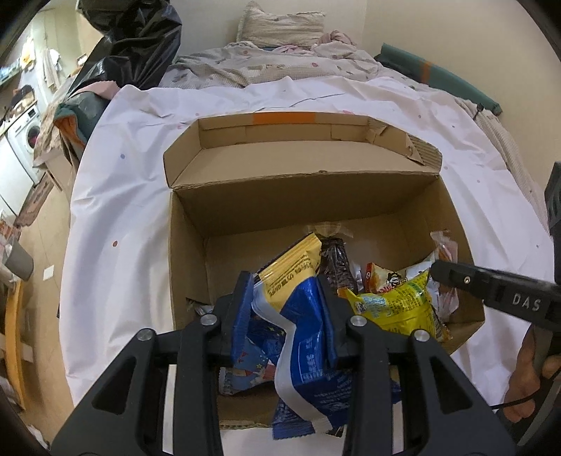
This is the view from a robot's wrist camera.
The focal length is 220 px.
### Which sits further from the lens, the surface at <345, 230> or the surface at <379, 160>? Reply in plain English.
The surface at <345, 230> is more distant.

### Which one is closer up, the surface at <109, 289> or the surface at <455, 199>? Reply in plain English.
That would be the surface at <109, 289>.

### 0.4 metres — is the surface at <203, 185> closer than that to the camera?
yes

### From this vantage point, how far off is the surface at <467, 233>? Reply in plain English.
0.279 metres from the camera.

